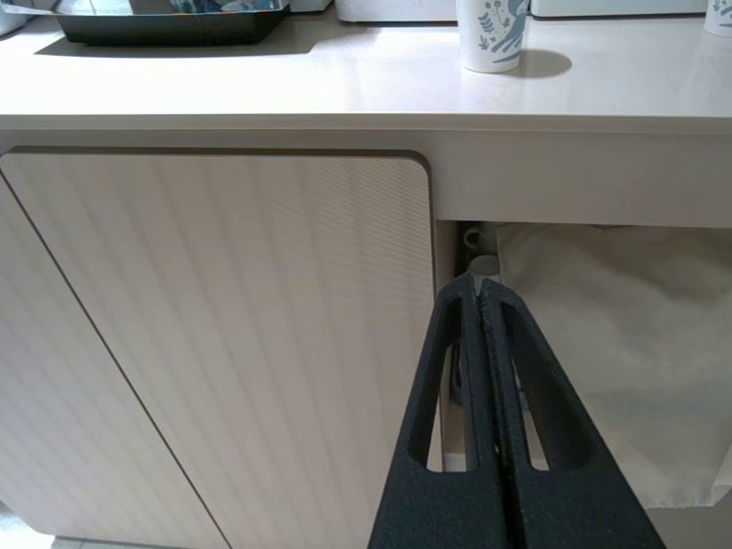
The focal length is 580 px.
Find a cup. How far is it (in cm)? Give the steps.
Position in the image: (495, 50)
Endpoints: (459, 33), (523, 33)
Apparent size = 523 - 459 = 64 px
True size: about 5.6 cm
Depth = focal length * true size / apparent size = 580 * 5.6 / 64 = 50.8 cm
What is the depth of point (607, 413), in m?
0.78
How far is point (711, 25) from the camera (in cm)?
58.0
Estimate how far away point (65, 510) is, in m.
1.05
